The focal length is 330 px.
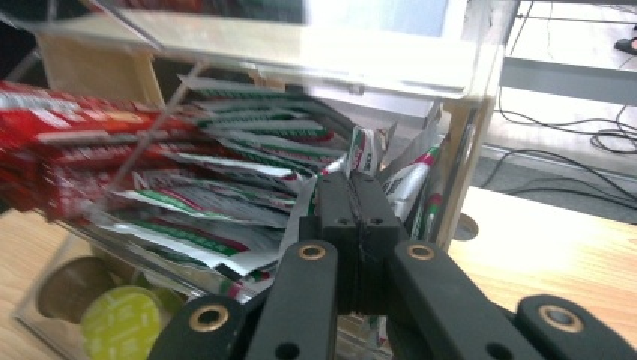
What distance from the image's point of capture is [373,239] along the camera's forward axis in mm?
77

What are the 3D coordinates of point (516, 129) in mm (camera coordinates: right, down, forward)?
(1105, -284, 1799)

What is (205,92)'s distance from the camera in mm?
159

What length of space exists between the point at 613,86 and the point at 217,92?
1.893 meters

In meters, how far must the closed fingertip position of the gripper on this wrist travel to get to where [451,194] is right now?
0.038

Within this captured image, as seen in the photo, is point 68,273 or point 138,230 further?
point 68,273

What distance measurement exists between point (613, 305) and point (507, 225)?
0.393ft

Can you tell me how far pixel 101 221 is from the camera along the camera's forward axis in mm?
135

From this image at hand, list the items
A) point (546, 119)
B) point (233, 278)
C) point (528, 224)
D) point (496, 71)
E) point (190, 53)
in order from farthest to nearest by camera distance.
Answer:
point (546, 119) > point (528, 224) > point (190, 53) > point (496, 71) > point (233, 278)

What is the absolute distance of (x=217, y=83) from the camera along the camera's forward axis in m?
0.152

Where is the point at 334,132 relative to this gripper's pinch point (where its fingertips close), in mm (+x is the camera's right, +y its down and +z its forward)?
(-1, -30, 33)

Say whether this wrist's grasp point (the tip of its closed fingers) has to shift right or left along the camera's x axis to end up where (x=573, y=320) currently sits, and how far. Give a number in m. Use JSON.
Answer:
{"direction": "right", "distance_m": 0.032}

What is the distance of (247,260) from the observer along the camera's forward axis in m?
0.106

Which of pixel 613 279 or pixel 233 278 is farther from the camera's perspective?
pixel 613 279

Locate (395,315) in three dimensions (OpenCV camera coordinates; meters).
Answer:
(0.017, 0.030, 0.071)

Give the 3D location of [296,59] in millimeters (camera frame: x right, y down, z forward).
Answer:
(-9, -54, 144)

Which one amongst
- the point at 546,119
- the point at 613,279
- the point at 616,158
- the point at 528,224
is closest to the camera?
the point at 613,279

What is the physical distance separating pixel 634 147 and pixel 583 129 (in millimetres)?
229

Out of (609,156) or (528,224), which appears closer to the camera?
(528,224)

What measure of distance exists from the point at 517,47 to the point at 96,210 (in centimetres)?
205.1

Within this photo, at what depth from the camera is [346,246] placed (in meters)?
0.078

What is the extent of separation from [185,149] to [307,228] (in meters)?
0.102

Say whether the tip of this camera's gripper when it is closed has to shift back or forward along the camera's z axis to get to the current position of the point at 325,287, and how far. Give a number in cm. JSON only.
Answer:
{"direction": "back", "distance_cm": 5.6}

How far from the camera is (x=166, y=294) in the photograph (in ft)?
0.748

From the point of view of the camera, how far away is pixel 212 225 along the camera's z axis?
134 mm

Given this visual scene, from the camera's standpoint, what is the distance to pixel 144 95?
10.84 inches

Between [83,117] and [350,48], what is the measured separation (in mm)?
119
